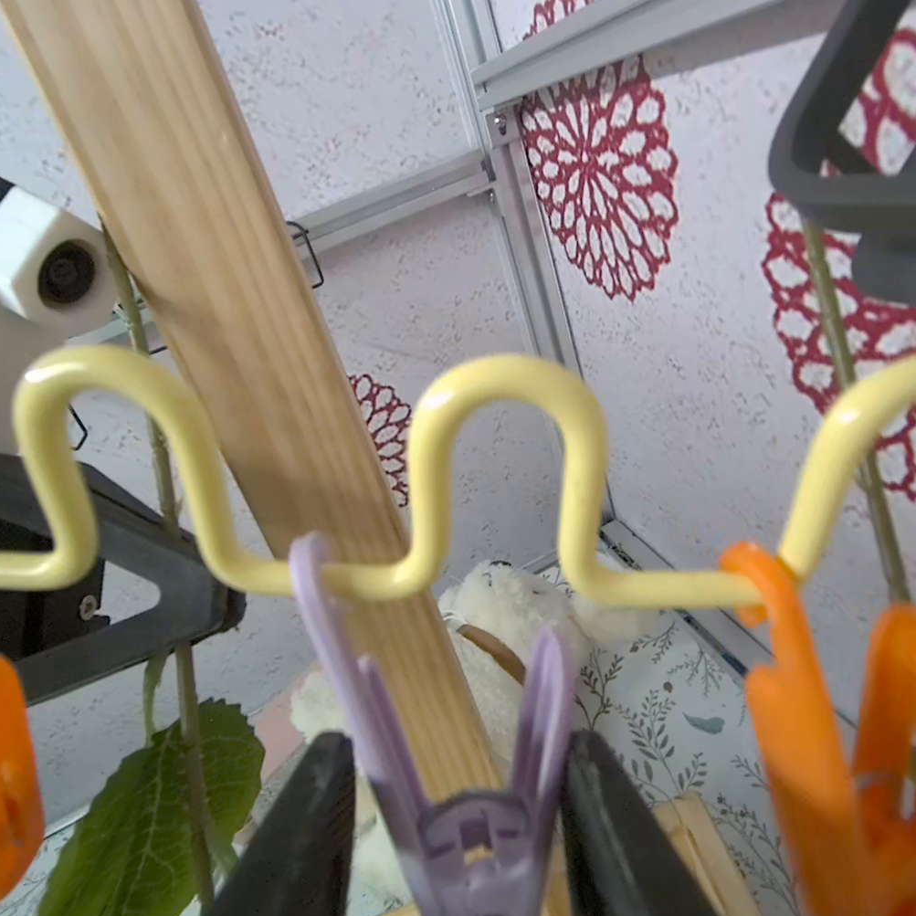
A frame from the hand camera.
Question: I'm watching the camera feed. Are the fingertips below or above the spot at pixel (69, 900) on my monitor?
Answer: above

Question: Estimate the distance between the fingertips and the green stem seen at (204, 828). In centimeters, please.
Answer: approximately 10.1 centimeters

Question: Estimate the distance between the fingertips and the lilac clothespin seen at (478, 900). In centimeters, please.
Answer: approximately 1.6 centimeters

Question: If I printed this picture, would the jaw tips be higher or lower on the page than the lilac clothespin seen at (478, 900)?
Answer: higher

